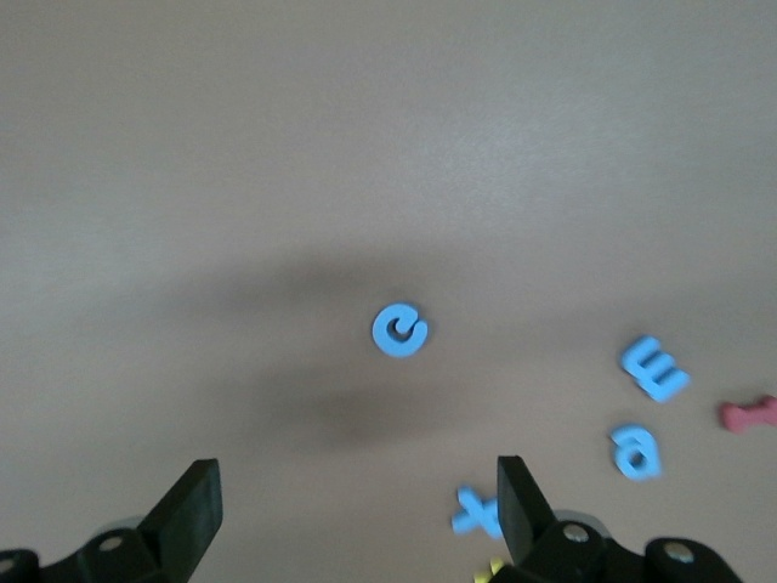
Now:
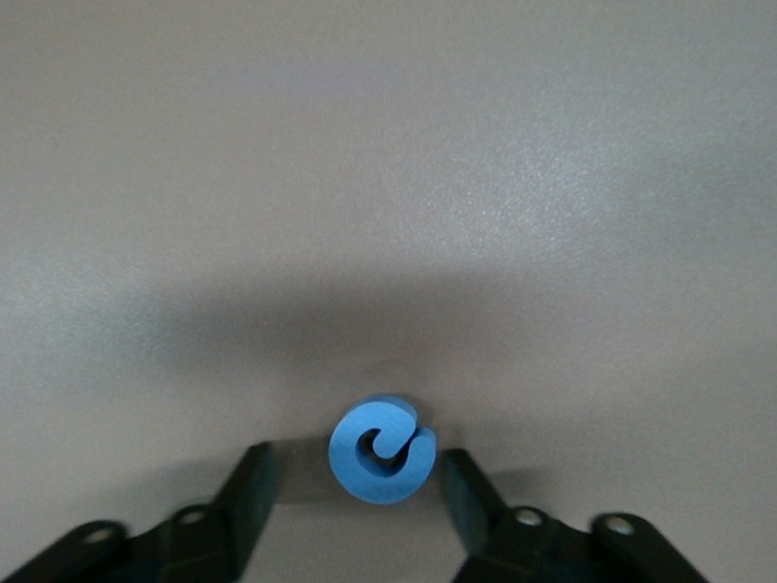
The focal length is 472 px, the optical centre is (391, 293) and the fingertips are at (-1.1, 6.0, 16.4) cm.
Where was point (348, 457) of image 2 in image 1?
[382, 333]
